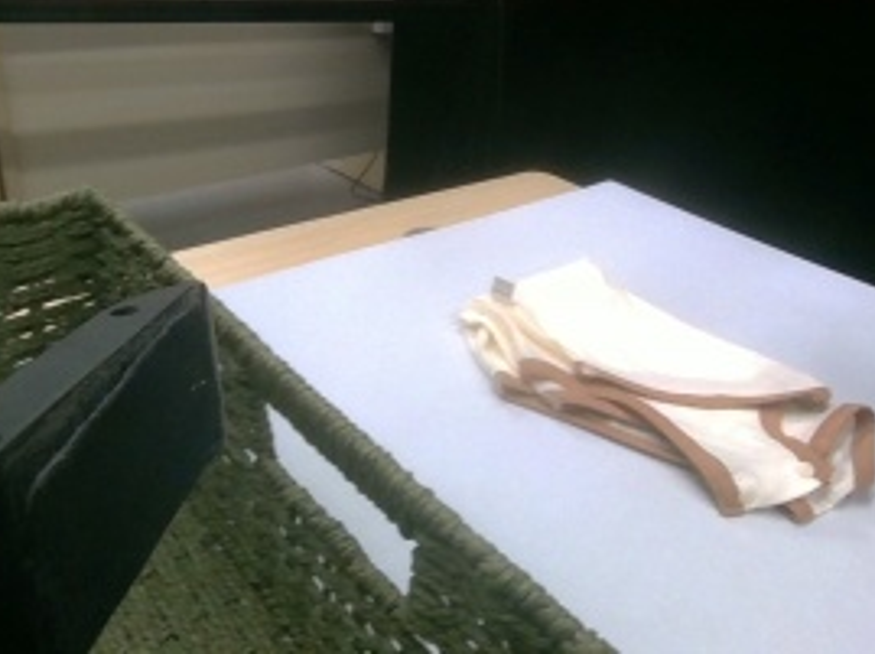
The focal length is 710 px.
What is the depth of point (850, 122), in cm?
102.9
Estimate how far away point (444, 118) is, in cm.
161.9
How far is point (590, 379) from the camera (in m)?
0.42
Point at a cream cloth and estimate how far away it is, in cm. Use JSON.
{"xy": [587, 356], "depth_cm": 45.1}
